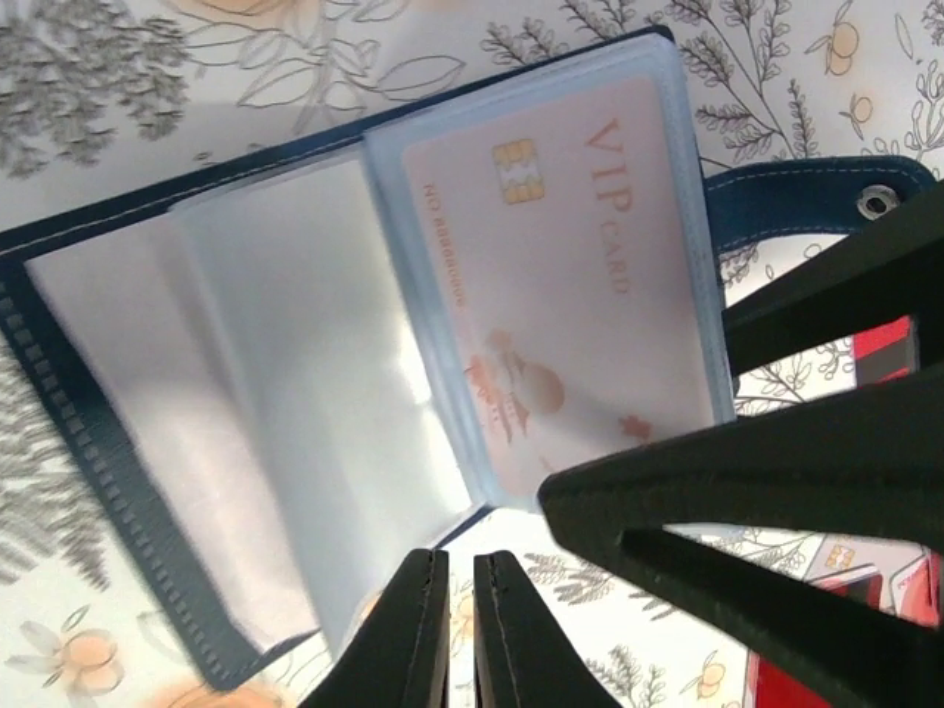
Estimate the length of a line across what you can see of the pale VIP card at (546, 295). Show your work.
True size ≈ 5.1 cm
Edges: (453, 322), (684, 256)
Size in the image = √((684 − 453)² + (322 − 256)²) = 240 px
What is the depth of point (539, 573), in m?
0.19
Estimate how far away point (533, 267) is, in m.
0.13
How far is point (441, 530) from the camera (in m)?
0.16
